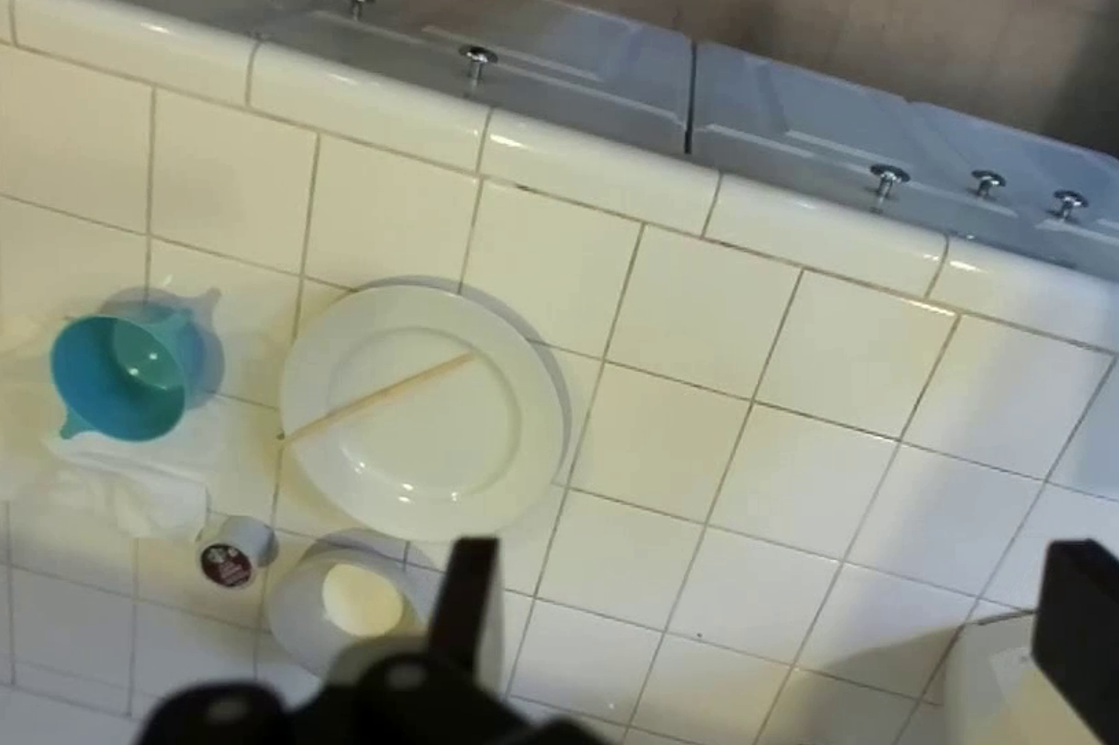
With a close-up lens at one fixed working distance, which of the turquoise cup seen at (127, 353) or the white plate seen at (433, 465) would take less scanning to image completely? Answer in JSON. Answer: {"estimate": "the turquoise cup"}
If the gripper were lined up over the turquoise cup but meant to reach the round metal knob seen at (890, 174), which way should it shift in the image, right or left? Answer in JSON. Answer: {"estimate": "right"}
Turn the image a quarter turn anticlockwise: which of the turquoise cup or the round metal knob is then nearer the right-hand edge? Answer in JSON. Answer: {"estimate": "the turquoise cup"}
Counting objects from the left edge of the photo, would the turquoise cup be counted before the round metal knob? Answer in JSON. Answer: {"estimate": "yes"}
